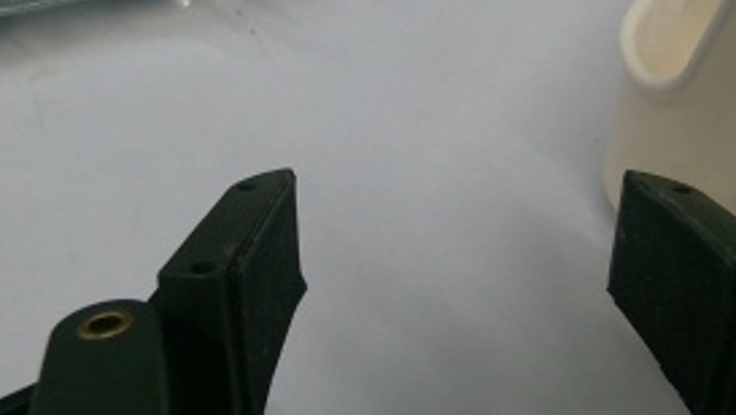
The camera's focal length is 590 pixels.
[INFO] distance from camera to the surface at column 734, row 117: 9.6 cm
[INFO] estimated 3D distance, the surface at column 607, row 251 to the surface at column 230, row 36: 14.7 cm
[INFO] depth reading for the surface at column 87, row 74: 20.6 cm
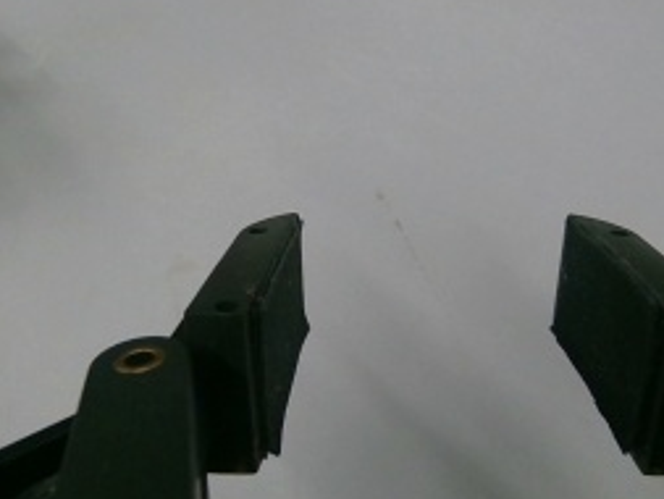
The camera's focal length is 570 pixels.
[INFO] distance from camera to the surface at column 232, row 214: 20.5 cm
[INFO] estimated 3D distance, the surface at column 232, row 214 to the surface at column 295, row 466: 9.0 cm
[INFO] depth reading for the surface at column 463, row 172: 19.6 cm
